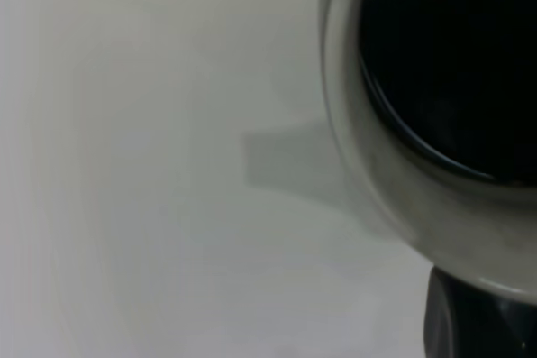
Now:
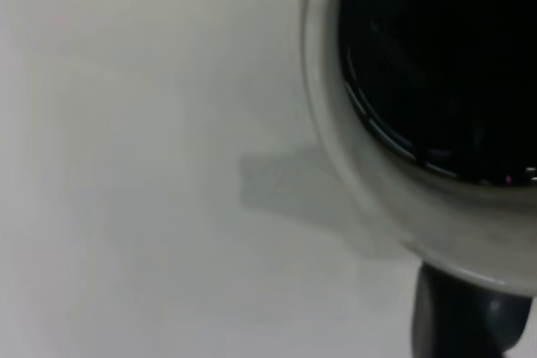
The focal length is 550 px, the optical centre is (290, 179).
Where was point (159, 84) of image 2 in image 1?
out of view
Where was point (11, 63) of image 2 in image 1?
out of view
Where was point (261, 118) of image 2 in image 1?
out of view
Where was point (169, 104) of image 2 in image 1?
out of view
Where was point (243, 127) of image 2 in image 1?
out of view
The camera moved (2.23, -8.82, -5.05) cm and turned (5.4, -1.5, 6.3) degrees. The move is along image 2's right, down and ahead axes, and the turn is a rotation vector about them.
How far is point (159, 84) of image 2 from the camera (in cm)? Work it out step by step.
Match in image 1: out of view, so can't triangulate
Depth ≈ 20.2 cm
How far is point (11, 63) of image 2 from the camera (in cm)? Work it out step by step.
Match in image 1: out of view, so can't triangulate
Depth ≈ 20.8 cm
